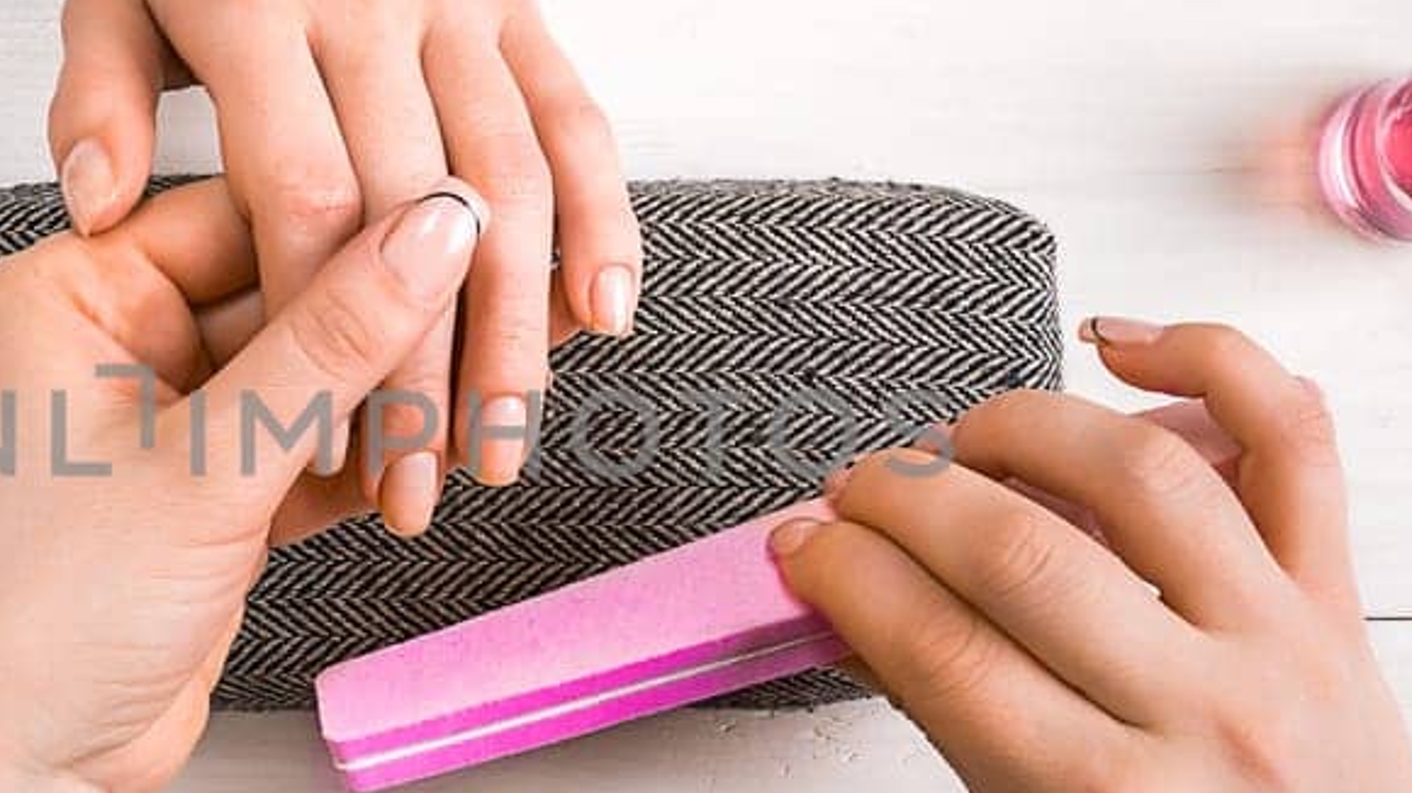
### Could you estimate how far the striped gray fabric pouch is from the camera, in mm? Roughly is fine.
407 millimetres

### Range to the pink nail buffer block, in mm? Roughly is fine.
398 millimetres

### The pink nail buffer block at (573, 662) from the striped gray fabric pouch at (619, 426), distance, in mm? Roughly is fine.
39 millimetres

